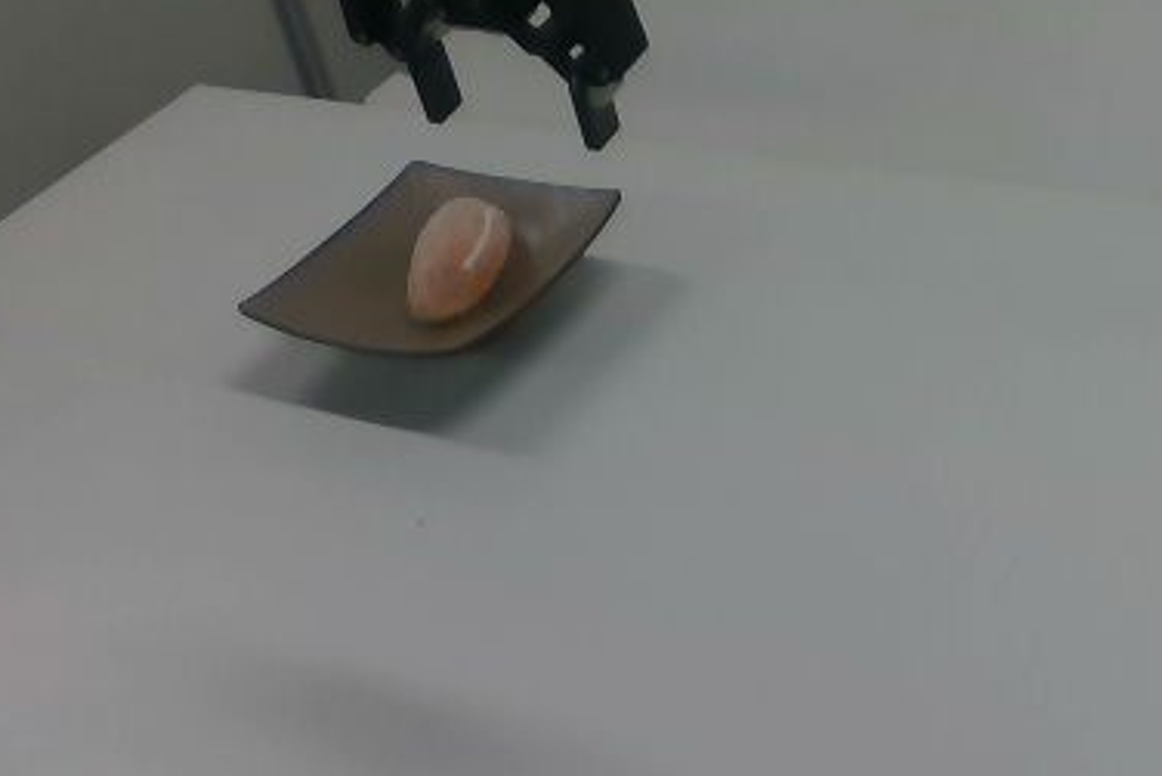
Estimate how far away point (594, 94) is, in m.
0.856
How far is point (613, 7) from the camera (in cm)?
82.7
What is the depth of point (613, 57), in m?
0.829
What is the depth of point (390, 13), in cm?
89.9
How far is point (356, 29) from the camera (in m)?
0.892
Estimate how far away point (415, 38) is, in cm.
87.0
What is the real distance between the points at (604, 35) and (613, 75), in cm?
2.1
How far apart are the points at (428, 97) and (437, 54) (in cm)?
2.1
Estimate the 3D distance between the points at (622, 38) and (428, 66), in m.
0.114
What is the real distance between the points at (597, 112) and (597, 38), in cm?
5.0
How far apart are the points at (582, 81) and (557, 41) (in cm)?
2.1
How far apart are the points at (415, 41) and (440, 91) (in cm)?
4.5
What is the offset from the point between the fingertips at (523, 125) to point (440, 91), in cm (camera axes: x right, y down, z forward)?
-4.2, -1.7, 0.9
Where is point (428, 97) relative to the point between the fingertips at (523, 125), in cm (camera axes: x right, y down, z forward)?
-4.6, -1.3, 0.1
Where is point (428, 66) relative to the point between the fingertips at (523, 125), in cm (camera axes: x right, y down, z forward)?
-4.6, -2.8, -0.3
